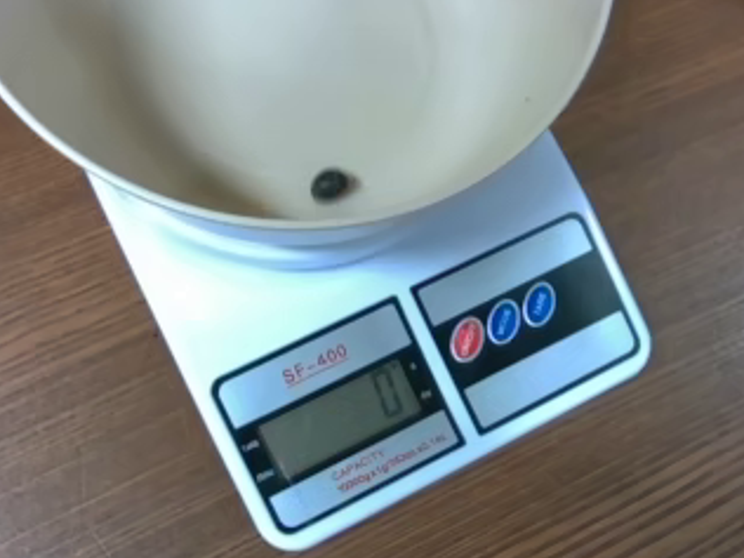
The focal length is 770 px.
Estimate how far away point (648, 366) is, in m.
0.290
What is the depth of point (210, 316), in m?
0.247
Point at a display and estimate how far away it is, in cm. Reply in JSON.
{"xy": [368, 406], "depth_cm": 25.4}
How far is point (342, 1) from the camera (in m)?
0.254
